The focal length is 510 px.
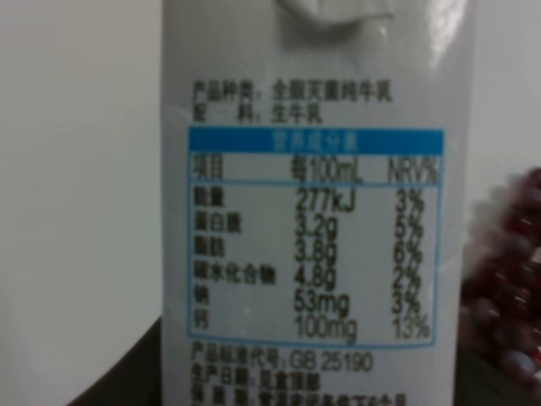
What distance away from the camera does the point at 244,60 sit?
2.60 inches

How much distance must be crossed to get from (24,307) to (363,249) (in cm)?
25.5

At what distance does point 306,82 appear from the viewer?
6.5 cm

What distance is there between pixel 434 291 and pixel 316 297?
1.5 centimetres

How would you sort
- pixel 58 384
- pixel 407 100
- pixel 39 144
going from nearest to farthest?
1. pixel 407 100
2. pixel 58 384
3. pixel 39 144

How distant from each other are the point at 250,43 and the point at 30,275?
25.5 centimetres

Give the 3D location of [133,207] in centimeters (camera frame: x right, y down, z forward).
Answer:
(-8.3, 0.2, 30.5)

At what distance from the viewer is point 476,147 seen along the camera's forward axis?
37.3 cm

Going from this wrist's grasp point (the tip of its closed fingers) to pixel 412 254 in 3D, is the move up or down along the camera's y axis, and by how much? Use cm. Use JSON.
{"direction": "up", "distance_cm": 2.1}

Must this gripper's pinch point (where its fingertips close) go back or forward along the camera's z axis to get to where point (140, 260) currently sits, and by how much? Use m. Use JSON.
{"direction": "forward", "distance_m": 0.175}

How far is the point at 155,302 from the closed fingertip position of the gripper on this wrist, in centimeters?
18.4

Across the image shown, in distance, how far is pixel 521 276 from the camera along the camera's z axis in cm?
29.8

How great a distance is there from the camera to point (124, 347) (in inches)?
10.87

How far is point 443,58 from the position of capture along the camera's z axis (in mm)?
65

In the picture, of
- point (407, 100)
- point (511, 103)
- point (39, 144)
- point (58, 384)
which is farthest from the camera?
point (511, 103)

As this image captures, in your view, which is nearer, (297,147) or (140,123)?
(297,147)

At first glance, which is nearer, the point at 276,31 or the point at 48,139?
the point at 276,31

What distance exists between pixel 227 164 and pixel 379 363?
3.2 centimetres

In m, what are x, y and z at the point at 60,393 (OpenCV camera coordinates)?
(-0.107, 0.095, 0.261)

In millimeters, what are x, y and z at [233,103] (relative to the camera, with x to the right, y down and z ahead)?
(-5, -13, 67)

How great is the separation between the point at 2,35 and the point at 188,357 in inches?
12.92

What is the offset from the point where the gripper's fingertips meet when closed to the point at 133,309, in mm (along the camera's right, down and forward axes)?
(-80, 30, 164)

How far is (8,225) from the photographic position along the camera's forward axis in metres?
0.286

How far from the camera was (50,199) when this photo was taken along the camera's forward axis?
0.296 metres

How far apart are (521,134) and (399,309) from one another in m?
0.368

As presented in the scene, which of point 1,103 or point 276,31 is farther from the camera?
point 1,103

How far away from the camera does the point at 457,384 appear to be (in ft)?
0.252
